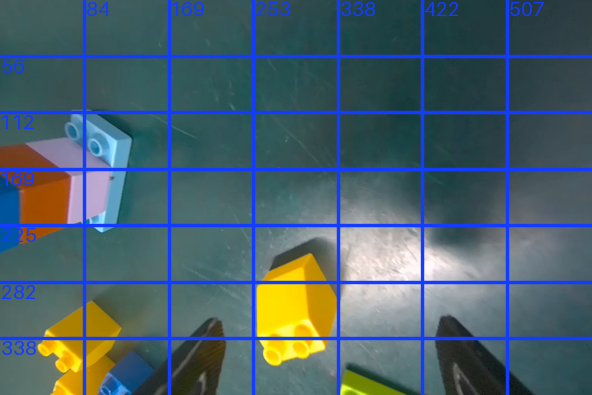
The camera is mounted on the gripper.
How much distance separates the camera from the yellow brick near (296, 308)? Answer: 12 centimetres
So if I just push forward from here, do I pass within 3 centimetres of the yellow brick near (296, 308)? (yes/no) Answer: Yes
